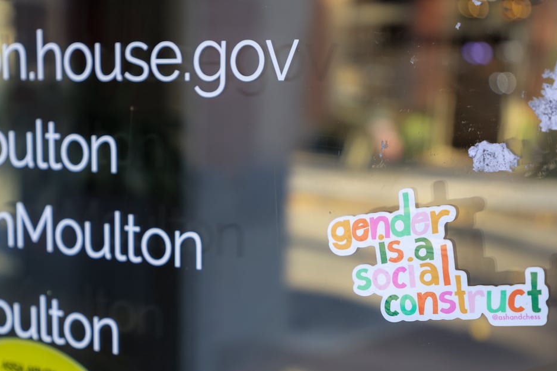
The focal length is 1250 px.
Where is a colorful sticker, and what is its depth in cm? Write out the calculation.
Location: (429, 269)
Endpoints: (329, 225), (546, 320)
Size in the image = √((546 - 329)² + (320 - 225)²) = 237 px
Actual size ≈ 10.7 cm
Depth = focal length × actual size / size in the image = 1250 × 10.7 / 237 = 56.4 cm
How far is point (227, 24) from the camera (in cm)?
59.4
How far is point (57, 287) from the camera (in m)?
0.668
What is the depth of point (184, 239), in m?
0.622
